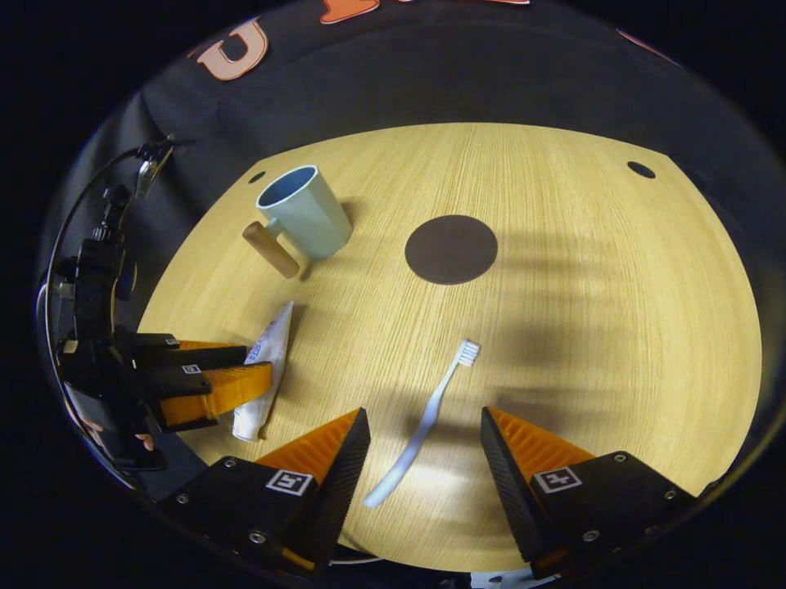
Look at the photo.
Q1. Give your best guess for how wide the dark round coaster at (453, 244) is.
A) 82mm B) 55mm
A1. A) 82mm

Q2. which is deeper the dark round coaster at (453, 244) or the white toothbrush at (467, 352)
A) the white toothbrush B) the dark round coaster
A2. B) the dark round coaster

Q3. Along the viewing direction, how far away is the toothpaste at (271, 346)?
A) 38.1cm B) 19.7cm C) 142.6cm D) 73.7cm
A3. B) 19.7cm

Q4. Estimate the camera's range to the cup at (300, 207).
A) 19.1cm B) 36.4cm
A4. A) 19.1cm

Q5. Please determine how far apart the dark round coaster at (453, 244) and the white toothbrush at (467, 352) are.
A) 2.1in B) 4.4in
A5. B) 4.4in

